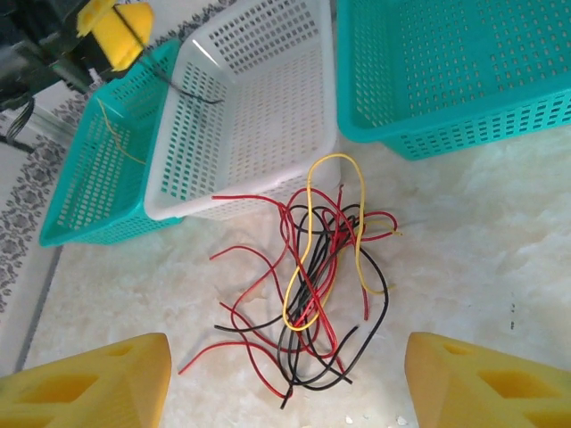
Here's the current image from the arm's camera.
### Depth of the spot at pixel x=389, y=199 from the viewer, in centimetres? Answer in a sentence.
The range from the camera to the spot at pixel x=389, y=199 is 38.4 cm.

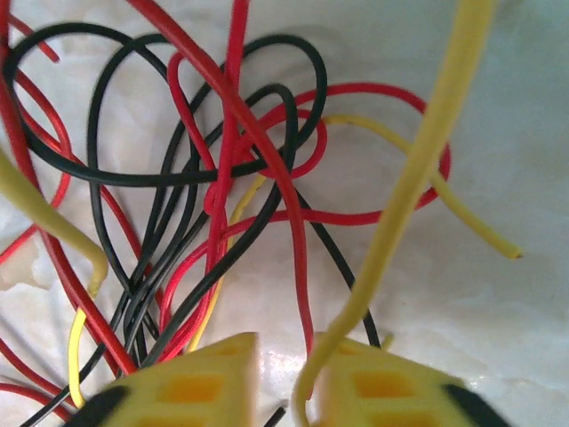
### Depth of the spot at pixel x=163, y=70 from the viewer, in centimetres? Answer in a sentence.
The range from the camera to the spot at pixel x=163, y=70 is 12.6 cm.

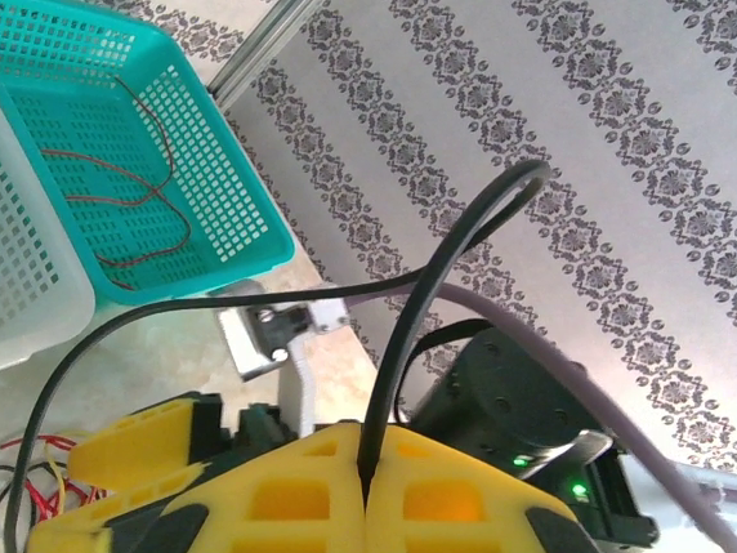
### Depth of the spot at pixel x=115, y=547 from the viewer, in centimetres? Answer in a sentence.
The range from the camera to the spot at pixel x=115, y=547 is 16.2 cm.

